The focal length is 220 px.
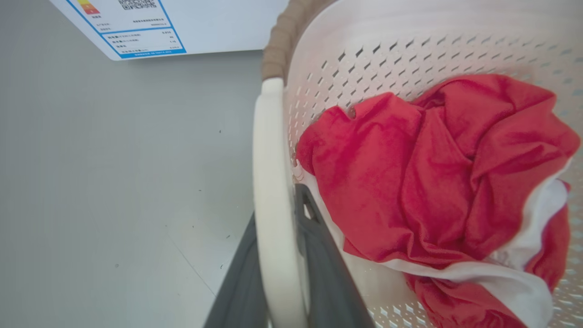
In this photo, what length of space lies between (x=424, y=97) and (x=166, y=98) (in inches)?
10.42

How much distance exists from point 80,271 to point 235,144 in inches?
7.84

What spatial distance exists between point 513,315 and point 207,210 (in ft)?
0.830

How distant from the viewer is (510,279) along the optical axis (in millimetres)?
131

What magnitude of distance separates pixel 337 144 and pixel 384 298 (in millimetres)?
138

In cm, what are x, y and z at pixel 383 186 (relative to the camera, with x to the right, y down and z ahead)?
(8.0, 1.2, 19.5)

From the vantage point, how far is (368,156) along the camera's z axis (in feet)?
0.642

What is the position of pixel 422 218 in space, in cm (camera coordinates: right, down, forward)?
(10.9, 3.9, 18.4)

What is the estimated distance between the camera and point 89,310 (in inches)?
8.22

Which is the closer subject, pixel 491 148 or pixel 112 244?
pixel 491 148

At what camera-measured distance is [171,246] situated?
9.06 inches

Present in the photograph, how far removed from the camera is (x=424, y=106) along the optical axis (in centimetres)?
20.8

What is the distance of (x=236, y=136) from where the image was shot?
0.823ft

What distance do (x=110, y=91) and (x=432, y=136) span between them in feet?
1.070

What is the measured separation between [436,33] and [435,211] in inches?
5.35

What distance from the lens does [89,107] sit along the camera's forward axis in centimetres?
23.6

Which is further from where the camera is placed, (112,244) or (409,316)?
(112,244)

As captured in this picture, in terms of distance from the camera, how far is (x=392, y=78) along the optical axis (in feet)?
0.622

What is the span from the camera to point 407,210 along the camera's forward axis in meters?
0.185

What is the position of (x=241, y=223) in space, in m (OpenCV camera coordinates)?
(-0.053, 0.055, 0.241)
